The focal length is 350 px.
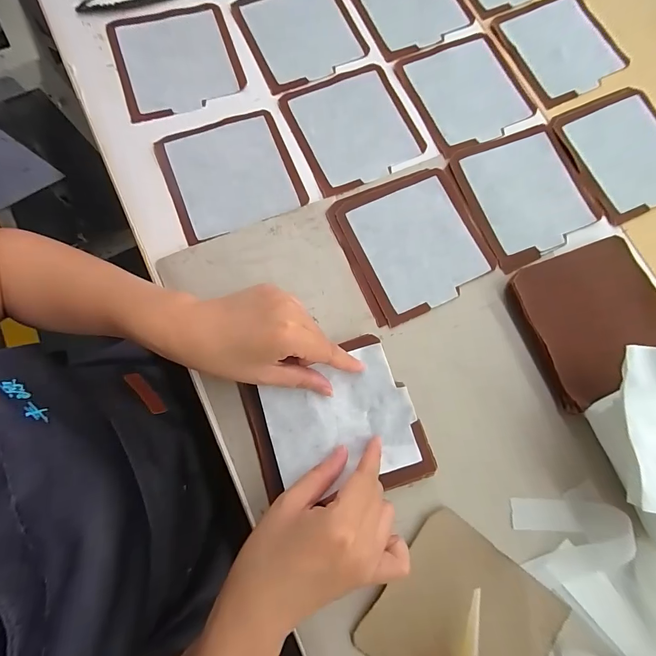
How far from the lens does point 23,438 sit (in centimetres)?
22.9

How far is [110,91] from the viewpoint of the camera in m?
0.37

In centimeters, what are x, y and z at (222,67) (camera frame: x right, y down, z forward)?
(-11.5, -28.5, 37.9)

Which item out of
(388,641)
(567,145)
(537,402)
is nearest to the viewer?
(388,641)

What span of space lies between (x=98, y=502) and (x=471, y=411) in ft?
1.04

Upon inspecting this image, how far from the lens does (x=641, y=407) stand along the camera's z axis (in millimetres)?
254

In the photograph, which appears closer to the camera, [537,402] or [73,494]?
[73,494]

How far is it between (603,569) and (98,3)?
742 mm

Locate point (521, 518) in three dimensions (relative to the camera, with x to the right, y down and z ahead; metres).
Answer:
(0.167, 0.163, 0.300)

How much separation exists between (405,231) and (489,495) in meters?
0.26

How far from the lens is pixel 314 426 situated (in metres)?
0.30

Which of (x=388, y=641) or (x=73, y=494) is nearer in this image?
(x=73, y=494)

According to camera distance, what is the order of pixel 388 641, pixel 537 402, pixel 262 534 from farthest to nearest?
pixel 537 402, pixel 388 641, pixel 262 534

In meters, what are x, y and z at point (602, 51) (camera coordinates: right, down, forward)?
(0.314, -0.316, 0.382)

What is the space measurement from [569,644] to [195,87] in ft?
2.03

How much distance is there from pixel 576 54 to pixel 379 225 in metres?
0.31

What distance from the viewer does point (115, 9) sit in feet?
1.26

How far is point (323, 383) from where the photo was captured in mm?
291

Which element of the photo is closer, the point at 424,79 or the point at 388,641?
the point at 388,641

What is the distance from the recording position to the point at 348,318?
0.34 m

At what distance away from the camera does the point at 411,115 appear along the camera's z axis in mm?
376

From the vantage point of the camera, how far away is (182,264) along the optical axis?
332 mm

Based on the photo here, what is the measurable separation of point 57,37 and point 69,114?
10.11 inches
